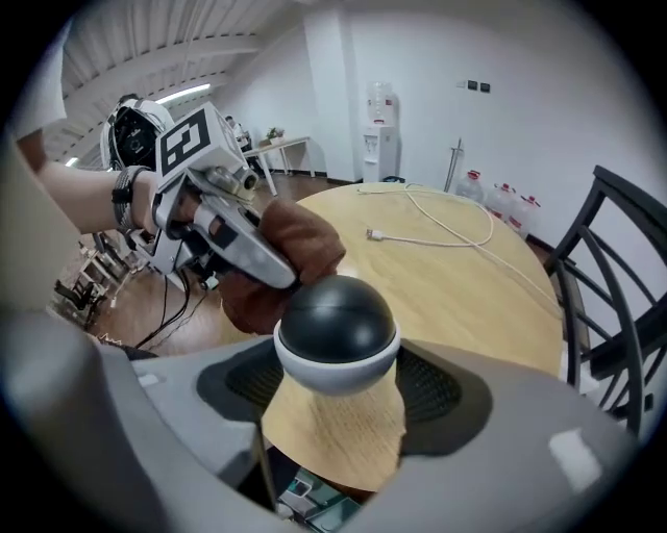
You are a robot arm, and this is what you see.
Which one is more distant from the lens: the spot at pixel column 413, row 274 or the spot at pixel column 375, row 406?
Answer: the spot at pixel column 413, row 274
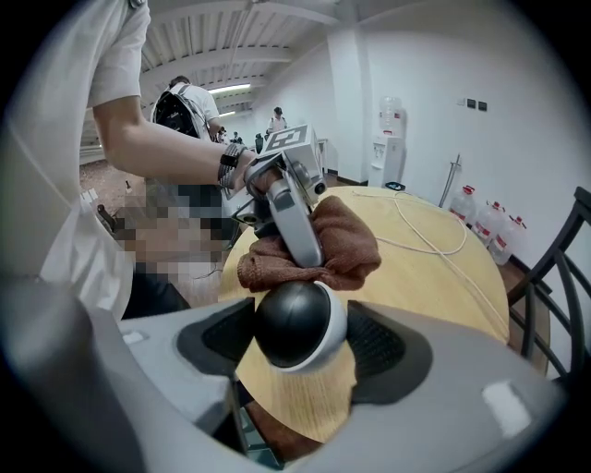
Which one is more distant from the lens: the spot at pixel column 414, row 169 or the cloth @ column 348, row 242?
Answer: the spot at pixel column 414, row 169
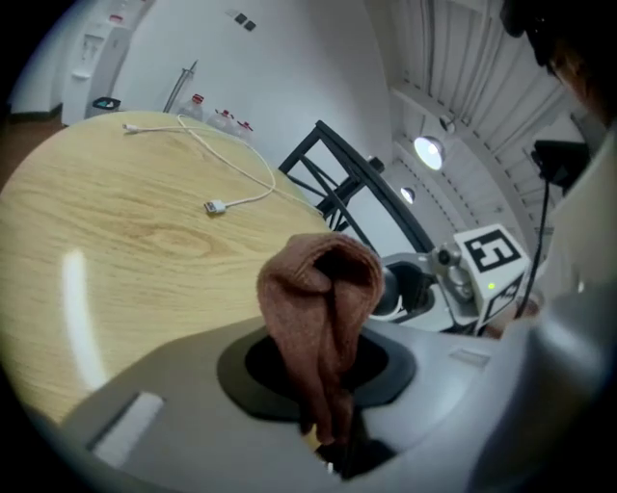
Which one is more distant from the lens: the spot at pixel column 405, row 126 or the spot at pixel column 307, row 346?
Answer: the spot at pixel column 405, row 126
